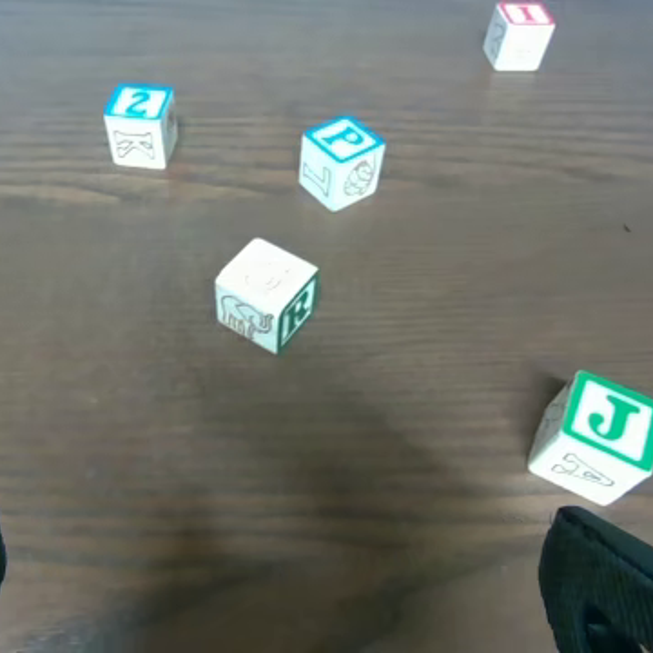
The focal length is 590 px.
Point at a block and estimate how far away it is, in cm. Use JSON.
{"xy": [599, 432], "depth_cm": 19.4}
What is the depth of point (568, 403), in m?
0.20
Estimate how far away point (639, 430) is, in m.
0.19
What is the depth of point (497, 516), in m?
0.21
